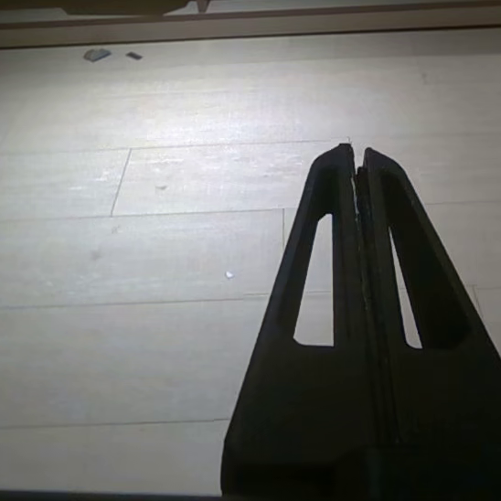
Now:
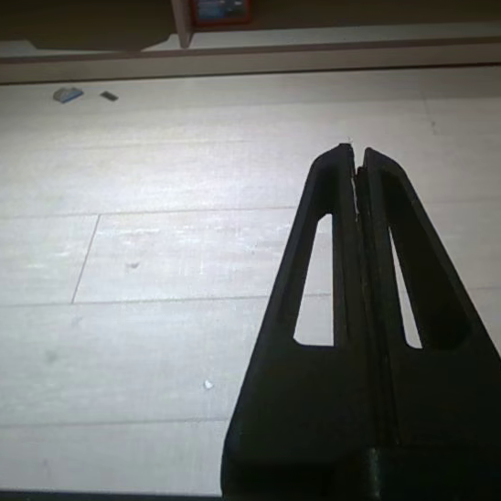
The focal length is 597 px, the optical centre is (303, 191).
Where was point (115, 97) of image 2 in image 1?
[139, 56]
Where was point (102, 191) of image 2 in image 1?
[132, 130]
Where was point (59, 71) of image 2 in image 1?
[89, 35]
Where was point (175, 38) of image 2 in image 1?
[194, 4]
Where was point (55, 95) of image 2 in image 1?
[85, 55]
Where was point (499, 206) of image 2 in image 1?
[481, 139]
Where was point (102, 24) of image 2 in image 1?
out of view
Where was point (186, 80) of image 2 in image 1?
[203, 42]
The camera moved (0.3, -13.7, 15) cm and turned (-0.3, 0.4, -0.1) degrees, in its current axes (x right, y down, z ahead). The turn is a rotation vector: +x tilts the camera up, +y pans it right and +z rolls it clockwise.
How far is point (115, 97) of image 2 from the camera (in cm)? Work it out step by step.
Match in image 1: (139, 56)
Lens distortion: small
Without the rotation = (139, 56) rotated by (0.3, -0.4, 0.1) degrees = (135, 52)
Parallax in y = 52 - 97 = -45 px
Pixels from centre = 52 - 191 = -139 px
Depth = (focal length * move down - pixels from centre * move ahead) / parallax = (597 * (-13.7) - (-139) * 15) / (-45) = (-8178.9 - (-2085)) / (-45) = -6093.9 / (-45) = 135.4 cm
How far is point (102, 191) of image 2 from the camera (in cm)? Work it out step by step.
Match in image 1: (132, 130)
Lens distortion: small
Without the rotation = (132, 130) rotated by (0.3, -0.4, 0.1) degrees = (127, 126)
Parallax in y = 126 - 191 = -65 px
Pixels from centre = 126 - 191 = -65 px
Depth = (focal length * move down - pixels from centre * move ahead) / parallax = (597 * (-13.7) - (-65) * 15) / (-65) = (-8178.9 - (-975)) / (-65) = -7203.9 / (-65) = 110.8 cm
